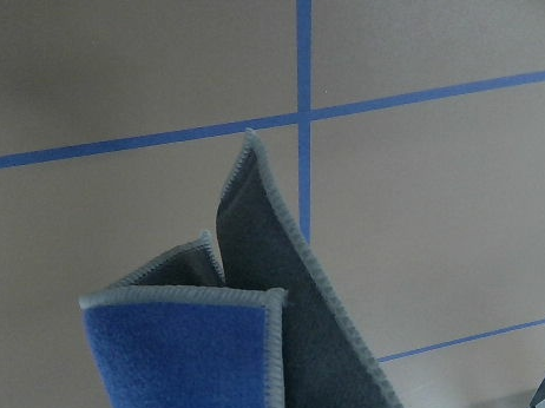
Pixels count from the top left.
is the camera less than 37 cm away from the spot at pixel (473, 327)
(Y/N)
N

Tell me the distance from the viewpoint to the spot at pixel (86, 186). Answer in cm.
41.6 cm

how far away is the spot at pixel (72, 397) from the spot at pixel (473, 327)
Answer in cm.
48.7 cm

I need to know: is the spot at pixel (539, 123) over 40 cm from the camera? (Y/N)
Y

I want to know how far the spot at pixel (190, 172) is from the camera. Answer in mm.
429 mm

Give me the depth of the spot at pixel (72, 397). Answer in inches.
23.4 in

